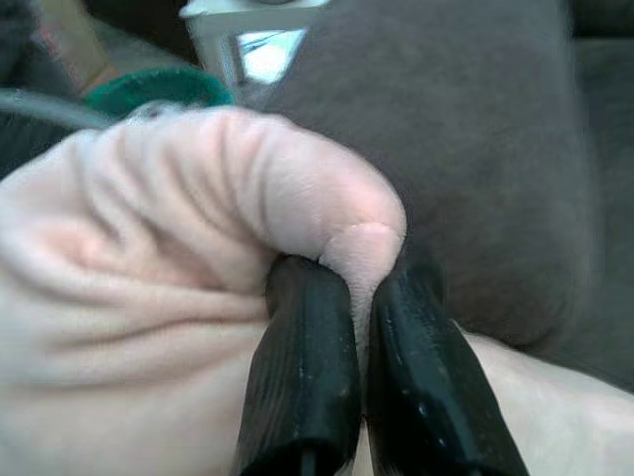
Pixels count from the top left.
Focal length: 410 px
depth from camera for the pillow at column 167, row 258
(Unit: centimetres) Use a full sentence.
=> From where the picture was taken, the pillow at column 167, row 258 is about 9.8 centimetres away.
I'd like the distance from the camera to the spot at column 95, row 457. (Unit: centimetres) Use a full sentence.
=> Seen from the camera, the spot at column 95, row 457 lies at a depth of 8.3 centimetres.
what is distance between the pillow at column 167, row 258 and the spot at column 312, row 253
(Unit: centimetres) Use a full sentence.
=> The distance separating the pillow at column 167, row 258 and the spot at column 312, row 253 is roughly 3.8 centimetres.
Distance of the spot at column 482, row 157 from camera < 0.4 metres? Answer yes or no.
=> yes
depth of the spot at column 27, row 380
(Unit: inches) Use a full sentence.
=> The distance from the camera to the spot at column 27, row 380 is 3.4 inches.
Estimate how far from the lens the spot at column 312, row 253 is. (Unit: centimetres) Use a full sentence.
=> The depth of the spot at column 312, row 253 is 8.3 centimetres.
